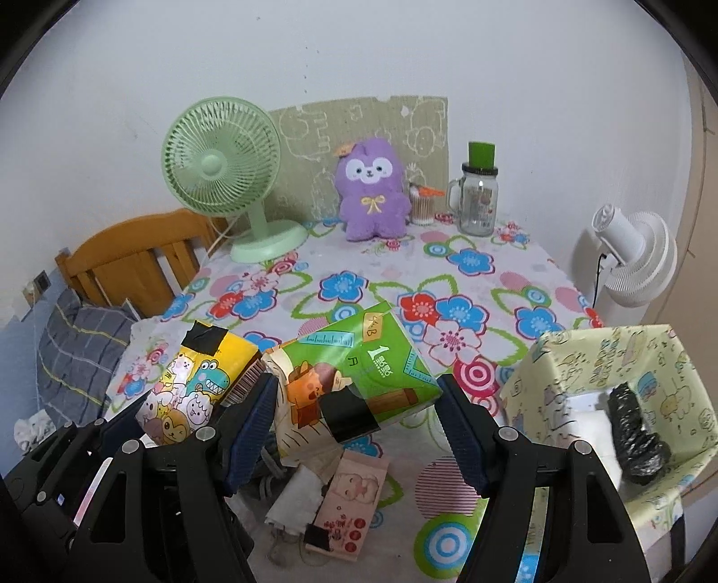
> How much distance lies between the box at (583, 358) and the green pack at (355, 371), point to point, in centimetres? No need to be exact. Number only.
20
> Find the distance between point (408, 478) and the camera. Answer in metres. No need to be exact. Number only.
0.19
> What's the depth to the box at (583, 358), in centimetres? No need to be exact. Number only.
17
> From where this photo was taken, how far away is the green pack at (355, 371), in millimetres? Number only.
115
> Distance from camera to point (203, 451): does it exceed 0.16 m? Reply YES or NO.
NO
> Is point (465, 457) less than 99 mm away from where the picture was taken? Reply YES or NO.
YES
